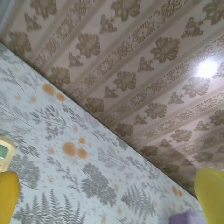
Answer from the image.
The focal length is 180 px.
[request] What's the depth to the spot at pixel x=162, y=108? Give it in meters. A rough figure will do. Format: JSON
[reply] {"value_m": 0.57}
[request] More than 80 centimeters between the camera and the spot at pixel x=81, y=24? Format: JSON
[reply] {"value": false}
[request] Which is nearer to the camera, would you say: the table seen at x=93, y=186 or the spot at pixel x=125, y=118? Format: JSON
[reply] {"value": "table seen at x=93, y=186"}
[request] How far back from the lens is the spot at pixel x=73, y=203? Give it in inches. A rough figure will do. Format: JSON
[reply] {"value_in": 16}
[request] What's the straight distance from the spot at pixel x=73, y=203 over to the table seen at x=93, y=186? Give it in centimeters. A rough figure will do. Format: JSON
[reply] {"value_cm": 7}
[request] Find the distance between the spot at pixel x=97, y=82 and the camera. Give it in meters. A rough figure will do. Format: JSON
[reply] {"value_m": 0.54}
